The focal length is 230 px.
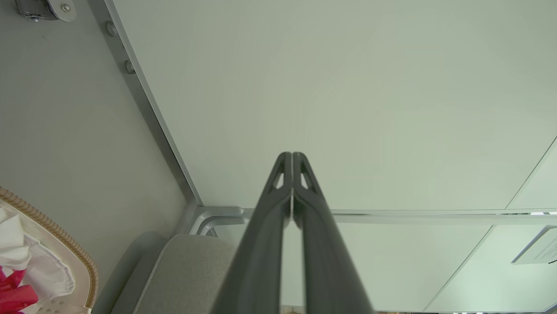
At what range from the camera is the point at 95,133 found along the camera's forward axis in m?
0.55

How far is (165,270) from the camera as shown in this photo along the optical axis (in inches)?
23.28

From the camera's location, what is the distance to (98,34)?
1.788ft

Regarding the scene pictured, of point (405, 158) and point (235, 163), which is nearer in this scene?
point (405, 158)

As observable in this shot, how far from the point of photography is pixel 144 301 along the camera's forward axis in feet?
1.77

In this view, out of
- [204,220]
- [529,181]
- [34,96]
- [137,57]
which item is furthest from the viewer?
[204,220]

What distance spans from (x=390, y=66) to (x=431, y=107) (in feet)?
0.52

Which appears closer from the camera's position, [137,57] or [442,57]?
[442,57]

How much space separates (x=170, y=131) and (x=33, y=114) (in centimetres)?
32.2

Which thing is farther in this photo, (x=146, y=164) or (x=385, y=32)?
(x=146, y=164)

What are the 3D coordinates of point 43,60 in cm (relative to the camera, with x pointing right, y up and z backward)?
(-46.2, 18.8, -42.7)

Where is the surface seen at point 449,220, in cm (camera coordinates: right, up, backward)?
(59.0, -21.9, -76.1)

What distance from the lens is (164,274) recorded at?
1.918 feet

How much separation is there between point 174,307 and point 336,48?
2.262 feet

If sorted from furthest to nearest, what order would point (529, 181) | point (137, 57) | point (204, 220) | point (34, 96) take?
point (204, 220)
point (529, 181)
point (137, 57)
point (34, 96)

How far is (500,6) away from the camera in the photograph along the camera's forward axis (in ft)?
1.28

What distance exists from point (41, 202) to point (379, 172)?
0.82 m

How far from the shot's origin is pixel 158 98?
0.64 meters

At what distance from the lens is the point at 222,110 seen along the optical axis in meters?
0.64

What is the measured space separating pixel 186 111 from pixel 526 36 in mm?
819

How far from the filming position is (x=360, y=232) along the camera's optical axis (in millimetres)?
881

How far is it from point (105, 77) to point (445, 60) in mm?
818

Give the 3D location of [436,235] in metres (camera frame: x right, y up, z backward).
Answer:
(0.590, -0.291, -0.830)
